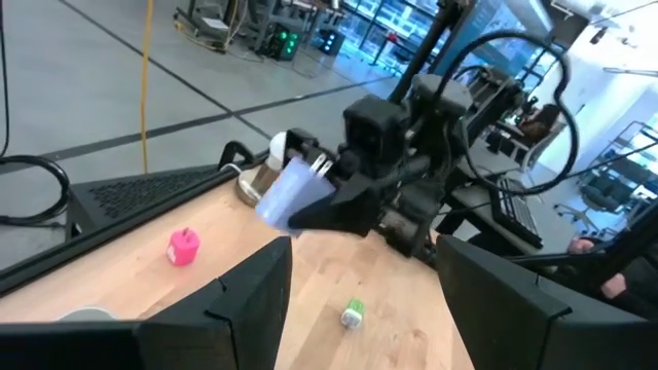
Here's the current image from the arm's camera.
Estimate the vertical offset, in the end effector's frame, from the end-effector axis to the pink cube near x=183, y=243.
0.176 m down
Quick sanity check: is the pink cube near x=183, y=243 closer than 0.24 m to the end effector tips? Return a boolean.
false
